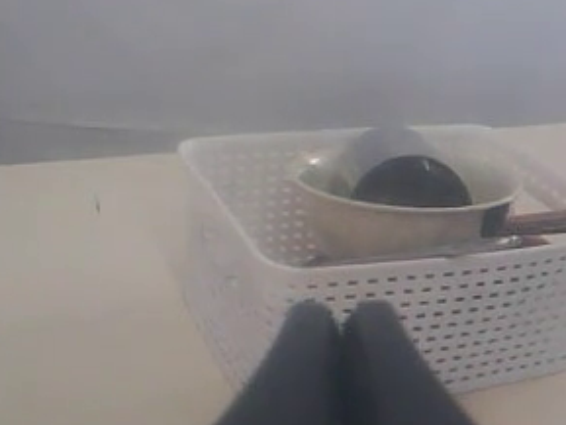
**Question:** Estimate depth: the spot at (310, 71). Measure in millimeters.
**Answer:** 965 mm.

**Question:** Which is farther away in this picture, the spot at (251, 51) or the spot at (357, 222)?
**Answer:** The spot at (251, 51).

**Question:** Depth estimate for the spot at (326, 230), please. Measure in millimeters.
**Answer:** 515 mm.

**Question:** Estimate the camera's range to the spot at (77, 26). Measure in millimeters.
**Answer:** 852 mm.

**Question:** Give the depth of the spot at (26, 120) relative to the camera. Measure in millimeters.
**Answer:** 877 mm.

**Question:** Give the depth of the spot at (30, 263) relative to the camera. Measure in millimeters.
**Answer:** 587 mm.

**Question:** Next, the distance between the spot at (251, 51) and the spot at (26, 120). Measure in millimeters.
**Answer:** 217 mm.

